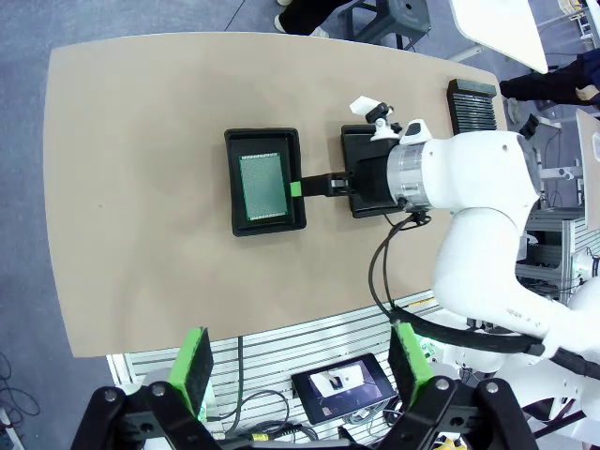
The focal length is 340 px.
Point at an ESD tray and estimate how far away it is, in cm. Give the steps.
Location: (235, 187)
Edge pixels: (260, 128), (269, 233)
Size in pixels = sqrt((269 - 260)**2 + (233 - 128)**2) = 105 px
Physical size ~ 19.1 cm
Depth = focal length * physical size / size in pixels = 340 * 19.1 / 105 = 61.8 cm
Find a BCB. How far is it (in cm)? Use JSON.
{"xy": [262, 185], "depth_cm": 62.6}
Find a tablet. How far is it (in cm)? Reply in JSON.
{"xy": [342, 384], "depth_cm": 80.0}
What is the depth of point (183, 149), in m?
0.57
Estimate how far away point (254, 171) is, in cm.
61.9
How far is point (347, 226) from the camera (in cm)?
69.5
